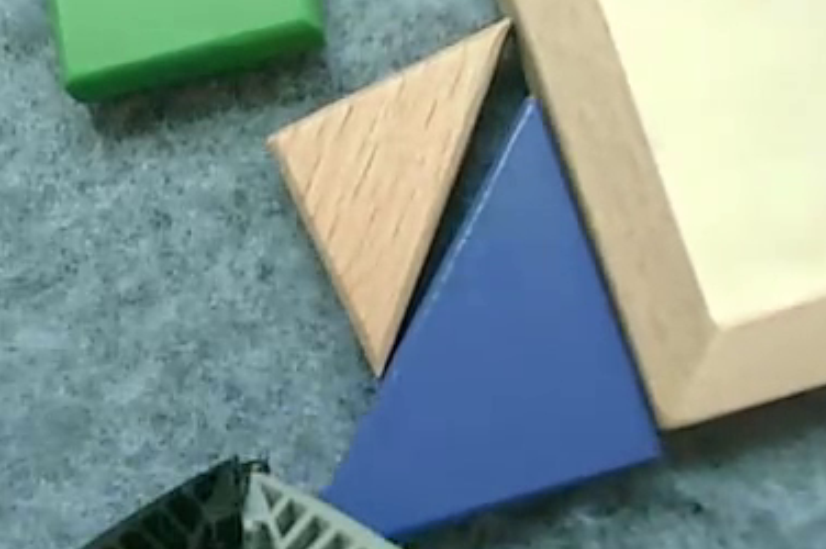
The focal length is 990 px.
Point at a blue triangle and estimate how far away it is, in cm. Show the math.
Location: (510, 398)
Endpoints: (425, 299), (651, 417)
Size in pixels = sqrt((651 - 425)**2 + (417 - 299)**2) = 255 px
Real size ~ 3.0 cm
Depth = focal length * real size / size in pixels = 990 * 3.0 / 255 = 11.6 cm
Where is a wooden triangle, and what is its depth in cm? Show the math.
Location: (370, 163)
Endpoints: (276, 135), (447, 198)
Size in pixels = sqrt((447 - 276)**2 + (198 - 135)**2) = 182 px
Real size ~ 2.3 cm
Depth = focal length * real size / size in pixels = 990 * 2.3 / 182 = 12.5 cm
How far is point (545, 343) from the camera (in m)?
0.12
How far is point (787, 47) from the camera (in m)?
0.12
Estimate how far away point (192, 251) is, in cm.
13.6
